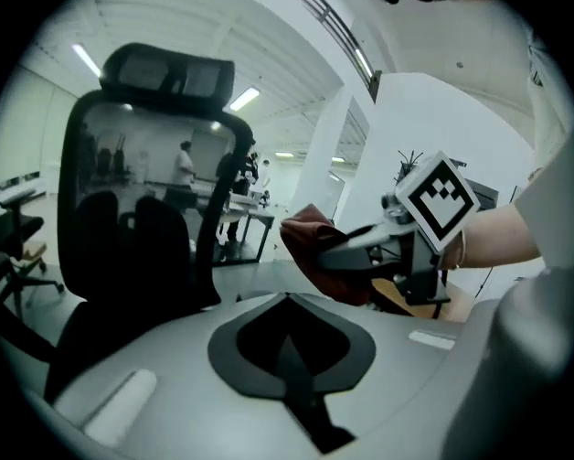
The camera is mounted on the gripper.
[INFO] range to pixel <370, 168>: 1.8 m.
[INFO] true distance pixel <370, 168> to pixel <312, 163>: 1.1 m.
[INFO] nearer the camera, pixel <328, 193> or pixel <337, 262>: Pixel <337, 262>.
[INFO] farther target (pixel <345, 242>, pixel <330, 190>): Pixel <330, 190>.
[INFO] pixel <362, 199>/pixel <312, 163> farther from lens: Pixel <362, 199>.
